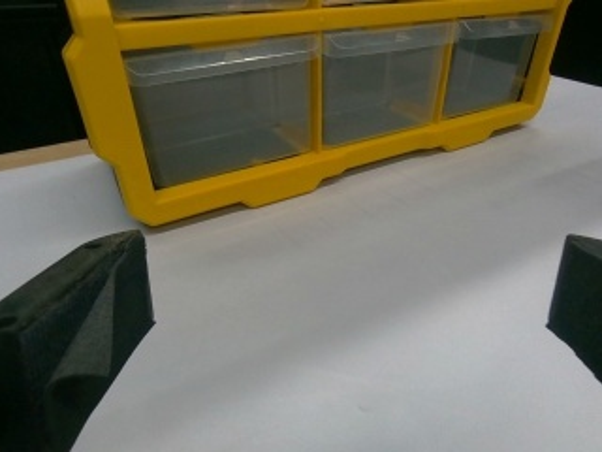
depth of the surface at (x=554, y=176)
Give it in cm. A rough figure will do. About 33 cm
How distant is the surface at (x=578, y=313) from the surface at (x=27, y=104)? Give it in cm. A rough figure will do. About 123 cm
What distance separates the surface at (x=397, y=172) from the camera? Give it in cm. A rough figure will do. About 33 cm
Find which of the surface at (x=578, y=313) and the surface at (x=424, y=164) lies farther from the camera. The surface at (x=424, y=164)
